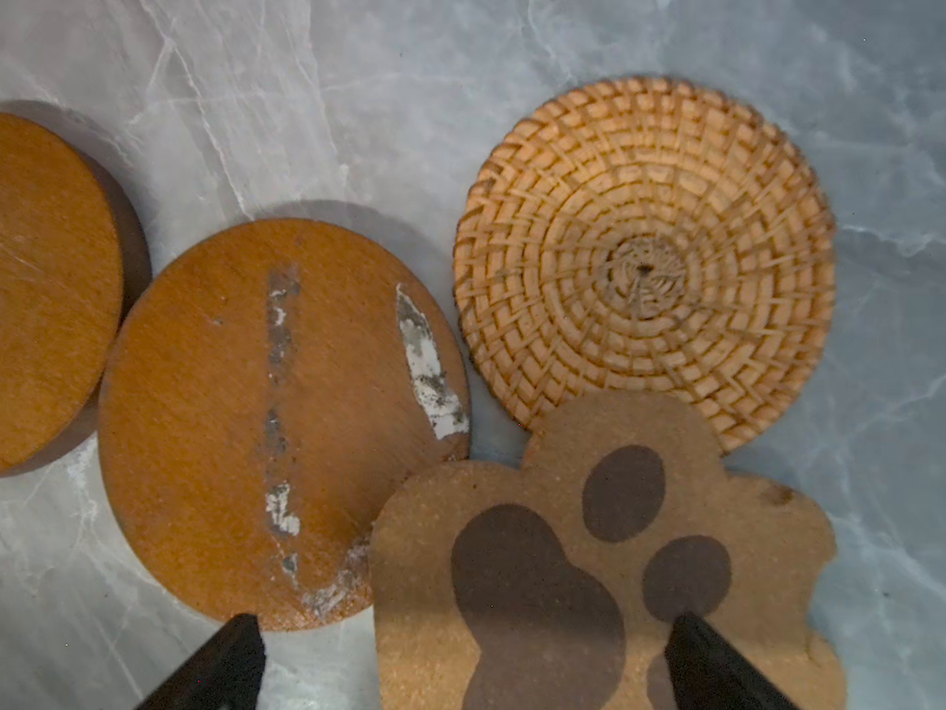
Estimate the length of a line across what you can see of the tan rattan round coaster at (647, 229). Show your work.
Real size ~ 10.6 cm
Edge pixels: (457, 235), (833, 281)
Apparent size = sqrt((833 - 457)**2 + (281 - 235)**2) = 379 px
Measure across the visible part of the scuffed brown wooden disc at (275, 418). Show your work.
Real size ~ 10.9 cm
Edge pixels: (167, 587), (384, 249)
Apparent size = sqrt((384 - 167)**2 + (587 - 249)**2) = 402 px
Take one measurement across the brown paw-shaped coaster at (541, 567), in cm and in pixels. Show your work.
Real size ~ 11.7 cm
Edge pixels: (376, 613), (815, 579)
Apparent size = sqrt((815 - 376)**2 + (613 - 579)**2) = 440 px
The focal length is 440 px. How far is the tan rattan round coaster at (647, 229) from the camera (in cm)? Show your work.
Depth = focal length * real size / apparent size = 440 * 10.6 / 379 = 12.3 cm
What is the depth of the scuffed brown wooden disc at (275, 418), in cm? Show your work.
Depth = focal length * real size / apparent size = 440 * 10.9 / 402 = 11.9 cm
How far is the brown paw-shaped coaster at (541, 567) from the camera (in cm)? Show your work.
Depth = focal length * real size / apparent size = 440 * 11.7 / 440 = 11.7 cm
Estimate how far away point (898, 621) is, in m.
0.120
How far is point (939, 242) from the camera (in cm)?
12.7
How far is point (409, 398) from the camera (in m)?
0.124
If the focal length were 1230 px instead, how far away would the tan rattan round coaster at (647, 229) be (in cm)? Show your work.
Depth = focal length * real size / apparent size = 1230 * 10.6 / 379 = 34.4 cm
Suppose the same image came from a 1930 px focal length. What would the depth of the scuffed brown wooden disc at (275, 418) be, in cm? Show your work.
Depth = focal length * real size / apparent size = 1930 * 10.9 / 402 = 52.3 cm
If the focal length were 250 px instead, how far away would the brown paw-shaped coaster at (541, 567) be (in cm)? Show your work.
Depth = focal length * real size / apparent size = 250 * 11.7 / 440 = 6.6 cm
